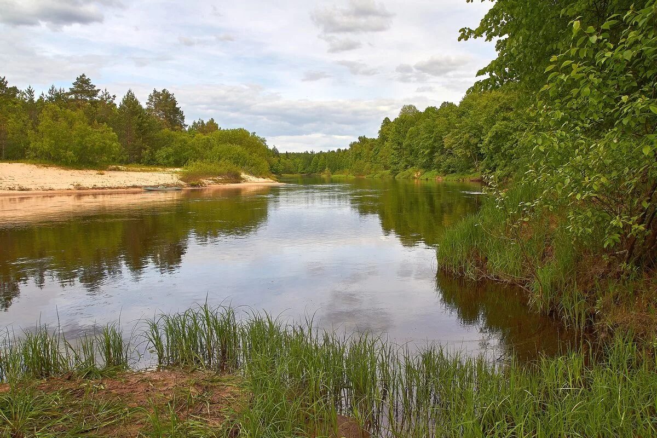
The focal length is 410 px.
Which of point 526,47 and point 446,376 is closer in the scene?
point 446,376

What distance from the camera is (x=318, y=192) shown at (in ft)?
165

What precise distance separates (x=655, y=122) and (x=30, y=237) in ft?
67.2

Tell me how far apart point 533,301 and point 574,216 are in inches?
103

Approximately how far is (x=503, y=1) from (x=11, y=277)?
47.1 ft

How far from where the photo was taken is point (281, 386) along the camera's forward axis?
4523 millimetres

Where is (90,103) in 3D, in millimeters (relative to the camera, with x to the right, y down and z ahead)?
(-46625, -22536, 79625)

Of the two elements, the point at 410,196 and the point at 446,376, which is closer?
the point at 446,376

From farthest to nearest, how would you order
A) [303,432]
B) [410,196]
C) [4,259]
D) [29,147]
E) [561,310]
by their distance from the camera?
[29,147] > [410,196] > [4,259] > [561,310] > [303,432]

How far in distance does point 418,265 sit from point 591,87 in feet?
27.3

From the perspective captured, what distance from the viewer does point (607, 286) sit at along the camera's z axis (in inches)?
280

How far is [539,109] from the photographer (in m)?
6.57

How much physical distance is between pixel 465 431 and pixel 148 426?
303 centimetres

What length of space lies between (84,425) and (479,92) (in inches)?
426

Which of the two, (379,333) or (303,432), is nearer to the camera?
(303,432)

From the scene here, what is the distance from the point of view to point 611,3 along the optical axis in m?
6.55

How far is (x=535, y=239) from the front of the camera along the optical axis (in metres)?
9.58

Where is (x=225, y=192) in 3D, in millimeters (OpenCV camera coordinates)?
(-13046, -3375, 51750)

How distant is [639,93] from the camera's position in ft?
15.2

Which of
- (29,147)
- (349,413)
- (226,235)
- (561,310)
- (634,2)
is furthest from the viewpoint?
(29,147)

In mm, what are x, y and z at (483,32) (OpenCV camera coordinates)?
(4131, -4979, 10875)

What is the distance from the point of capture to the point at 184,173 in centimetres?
6178

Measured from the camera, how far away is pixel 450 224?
19.6 metres
